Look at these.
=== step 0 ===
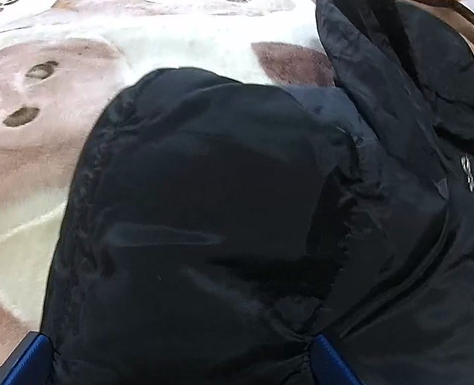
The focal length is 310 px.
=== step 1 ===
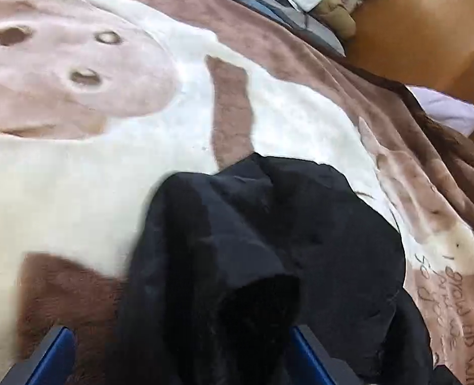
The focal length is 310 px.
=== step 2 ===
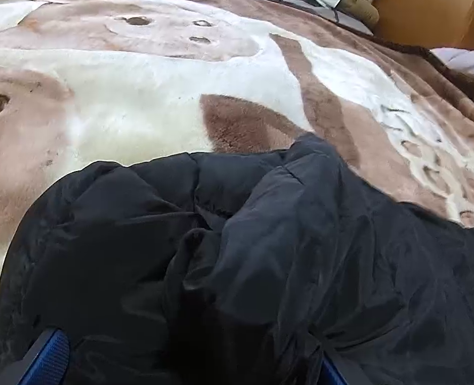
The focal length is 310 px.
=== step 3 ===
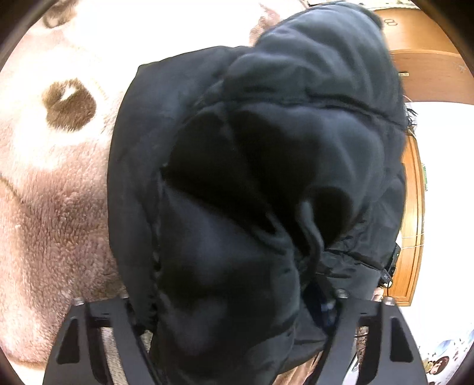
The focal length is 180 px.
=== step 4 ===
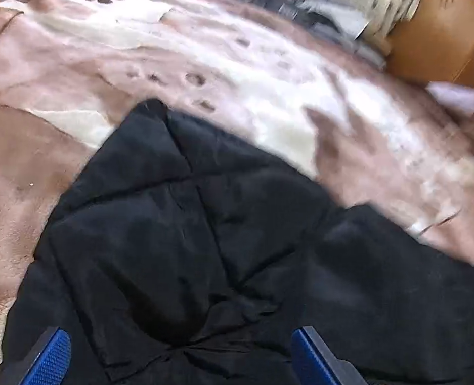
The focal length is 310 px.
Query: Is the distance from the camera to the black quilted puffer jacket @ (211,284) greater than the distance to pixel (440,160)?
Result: no
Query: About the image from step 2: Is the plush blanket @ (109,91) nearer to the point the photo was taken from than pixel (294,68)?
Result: yes
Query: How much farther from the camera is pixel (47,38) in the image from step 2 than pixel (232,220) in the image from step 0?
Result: 24.0 cm
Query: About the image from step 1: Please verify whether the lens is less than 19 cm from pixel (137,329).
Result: yes
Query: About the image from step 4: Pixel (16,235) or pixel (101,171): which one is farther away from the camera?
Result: pixel (16,235)
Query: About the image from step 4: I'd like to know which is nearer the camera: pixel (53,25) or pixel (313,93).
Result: pixel (53,25)
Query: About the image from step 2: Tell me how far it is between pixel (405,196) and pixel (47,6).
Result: approx. 63.5 cm
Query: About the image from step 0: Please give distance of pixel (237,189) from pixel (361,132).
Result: approx. 11.8 cm
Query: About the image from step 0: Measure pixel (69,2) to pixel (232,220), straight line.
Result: approx. 51.3 cm
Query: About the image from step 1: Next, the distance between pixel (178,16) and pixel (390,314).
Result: approx. 48.8 cm
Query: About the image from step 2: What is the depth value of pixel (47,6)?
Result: approx. 41.9 cm
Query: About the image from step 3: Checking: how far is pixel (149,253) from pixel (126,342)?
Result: approx. 4.3 cm
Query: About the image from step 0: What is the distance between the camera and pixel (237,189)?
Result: approx. 9.8 cm
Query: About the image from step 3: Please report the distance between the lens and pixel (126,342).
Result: approx. 5.1 cm
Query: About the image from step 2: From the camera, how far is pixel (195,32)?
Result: approx. 45.3 cm
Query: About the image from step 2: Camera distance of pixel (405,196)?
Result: approx. 32.6 cm
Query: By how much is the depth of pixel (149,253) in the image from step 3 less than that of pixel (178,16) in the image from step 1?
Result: 37.6 cm
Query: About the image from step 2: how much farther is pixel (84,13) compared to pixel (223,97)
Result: approx. 10.8 cm
